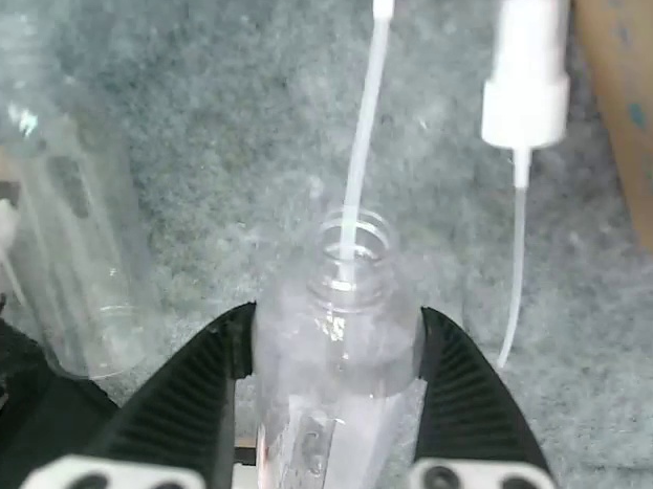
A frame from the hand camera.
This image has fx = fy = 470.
What's the distance from my viewpoint to the spot at (295, 123) (cm)? Number only.
15.8
Give me the range from the camera to the spot at (623, 137). (in cm) Number only.
14.1
what is distance of the spot at (148, 21) to the camera
(in cm) Number only.
14.2
